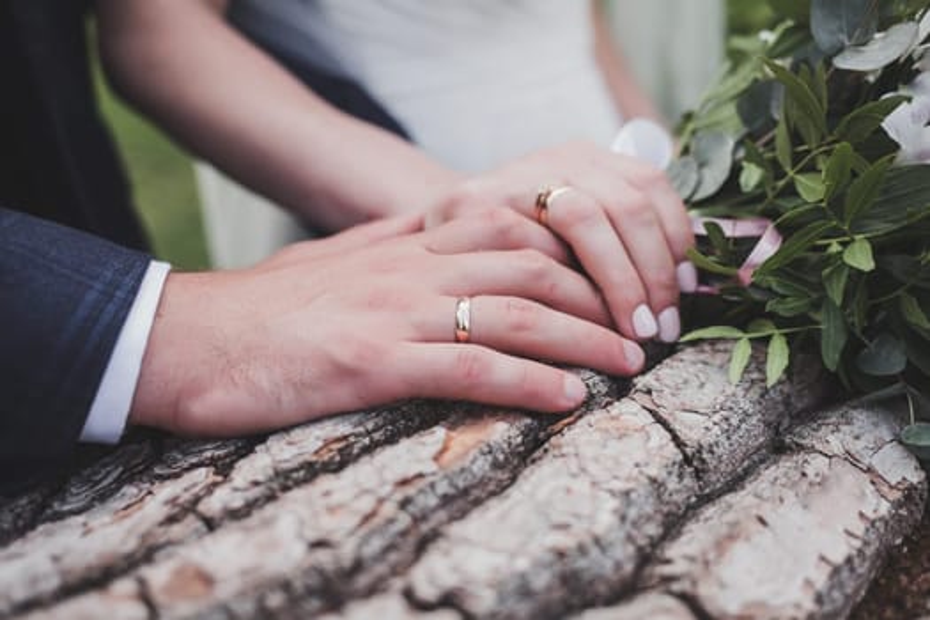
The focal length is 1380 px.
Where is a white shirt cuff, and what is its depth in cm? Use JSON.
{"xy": [124, 362], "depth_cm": 56.7}
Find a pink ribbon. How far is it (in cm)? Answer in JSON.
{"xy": [741, 232], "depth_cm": 61.2}
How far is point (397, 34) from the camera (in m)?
0.899
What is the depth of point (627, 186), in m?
0.638
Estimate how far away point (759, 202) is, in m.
0.642
